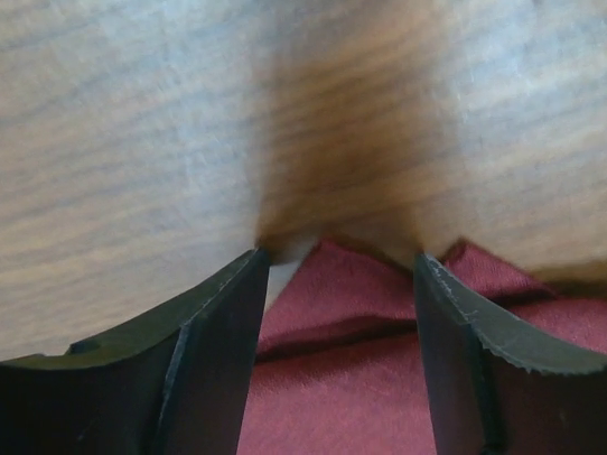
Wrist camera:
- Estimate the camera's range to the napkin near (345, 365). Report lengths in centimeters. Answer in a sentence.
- It's about 16.0 centimetres away.
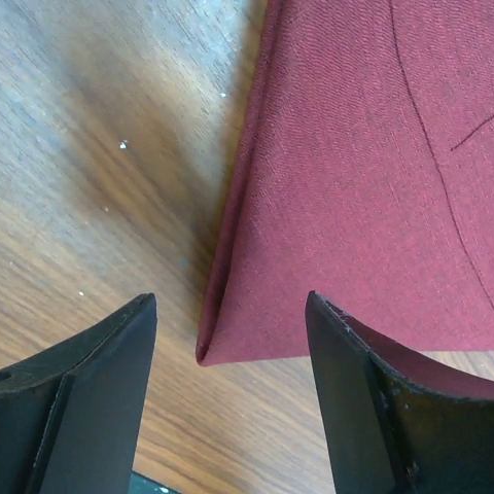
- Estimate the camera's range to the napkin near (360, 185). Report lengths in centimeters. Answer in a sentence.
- It's about 20.6 centimetres away.
